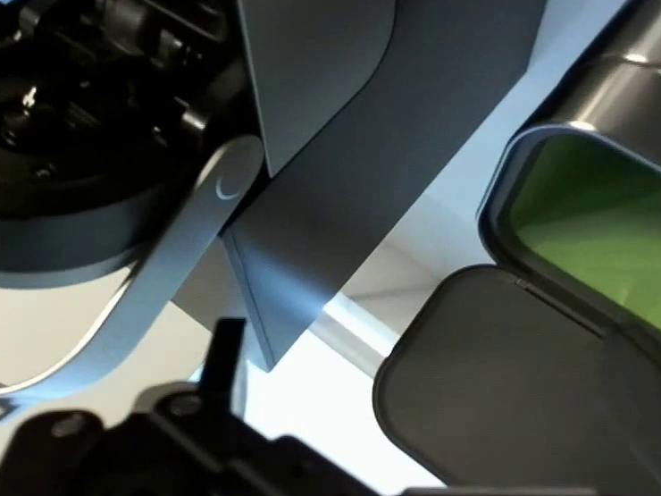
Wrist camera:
what depth is the surface at (275, 121) at
Tell me briefly. -> About 263 mm from the camera.
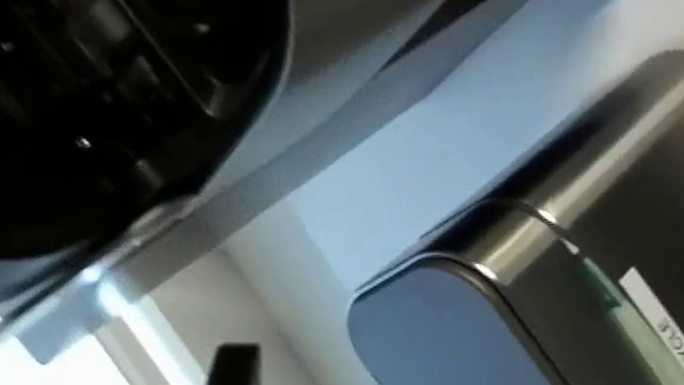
what depth is the surface at (40, 225) at
Tell me briefly. -> About 279 mm from the camera.
